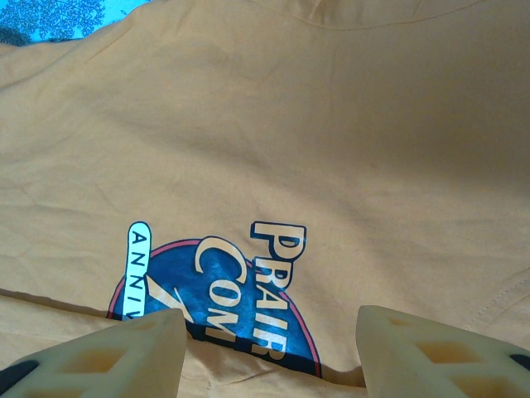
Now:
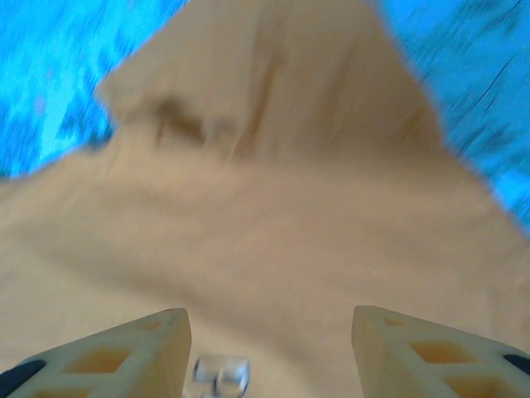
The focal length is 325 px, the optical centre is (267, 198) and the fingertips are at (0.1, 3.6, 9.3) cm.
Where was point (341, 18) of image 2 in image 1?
out of view
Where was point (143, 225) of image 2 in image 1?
[211, 86]
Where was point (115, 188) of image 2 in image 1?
[185, 47]
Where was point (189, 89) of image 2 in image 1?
out of view
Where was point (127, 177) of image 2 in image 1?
[199, 35]
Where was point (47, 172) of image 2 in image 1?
[112, 32]
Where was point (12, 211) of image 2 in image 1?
[73, 72]
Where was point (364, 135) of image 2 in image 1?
out of view
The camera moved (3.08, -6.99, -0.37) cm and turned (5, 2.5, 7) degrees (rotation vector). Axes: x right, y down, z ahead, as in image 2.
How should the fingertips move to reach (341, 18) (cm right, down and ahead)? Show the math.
Same point in image 1: out of view, so can't triangulate
Depth ~ 20.2 cm
Right of the camera ~ 4.7 cm
Down from the camera ~ -11.3 cm
From the fingertips = (right, down, depth) - fingertips = (4.7, -11.3, 20.2) - (0.1, 3.6, 9.3) = (4.6, -14.9, 10.9) cm
If I closed now, would that point be between the fingertips? no
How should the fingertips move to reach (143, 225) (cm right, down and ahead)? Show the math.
Same point in image 1: (211, 86)
Lens distortion: small
Without the rotation = (211, 86) rotated by (-5, -2.5, -7) degrees = (187, 124)
Parallax in y = 124 - 225 = -101 px
Pixels from centre = 124 - 198 = -74 px
Depth = (focal length * move down - pixels from centre * move ahead) / parallax = (325 * (-6.99) - (-74) * (-0.37)) / (-101) = (-2271.75 - 27.38) / (-101) = -2299.13 / (-101) = 22.8 cm
Right of the camera = (x - centre x) * depth / focal length = (143 - 267) * 22.8 / 325 = -8.7 cm
Down from the camera = (y - centre y) * depth / focal length = (225 - 198) * 22.8 / 325 = 1.9 cm
From the fingertips = (right, down, depth) - fingertips = (-8.7, 1.9, 22.8) - (0.1, 3.6, 9.3) = (-8.8, -1.7, 13.5) cm
If I closed now, would that point be between the fingertips? no
